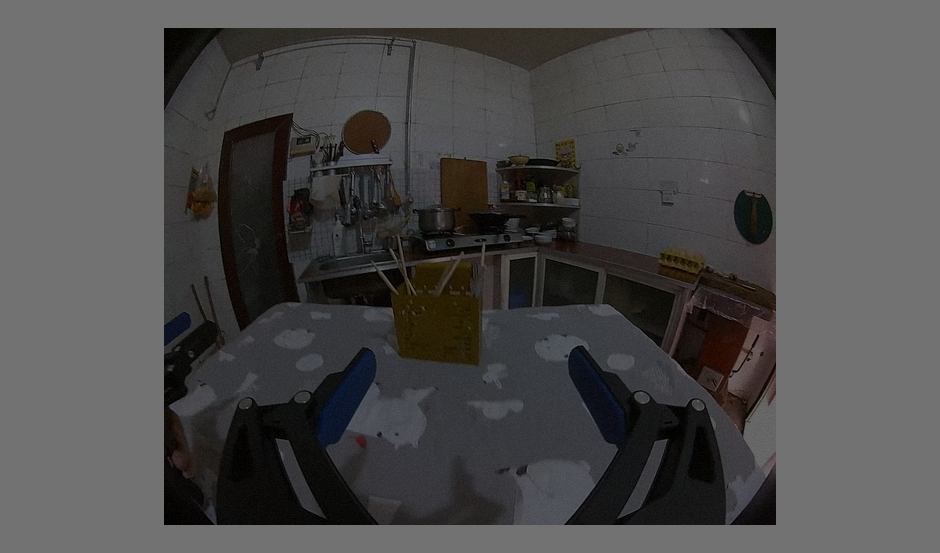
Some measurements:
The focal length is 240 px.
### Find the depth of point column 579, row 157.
From the viewpoint of this photo, point column 579, row 157 is 1.74 m away.

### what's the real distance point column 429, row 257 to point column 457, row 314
Going straight from point column 429, row 257 to point column 457, row 314 covers 0.95 m.

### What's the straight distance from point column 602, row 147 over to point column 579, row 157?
A straight line from point column 602, row 147 to point column 579, row 157 would be 0.26 m long.

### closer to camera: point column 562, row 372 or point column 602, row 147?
Of point column 602, row 147 and point column 562, row 372, the one nearer the lens is point column 562, row 372.

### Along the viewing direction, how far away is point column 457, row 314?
Point column 457, row 314 appears at a camera distance of 0.38 m.

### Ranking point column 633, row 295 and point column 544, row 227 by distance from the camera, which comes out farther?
Measured from the camera, the farther of point column 633, row 295 and point column 544, row 227 is point column 544, row 227.

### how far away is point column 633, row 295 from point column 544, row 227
Between point column 544, row 227 and point column 633, row 295, the distance is 1.21 m.

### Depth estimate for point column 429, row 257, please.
Measured from the camera, point column 429, row 257 is 1.29 m away.

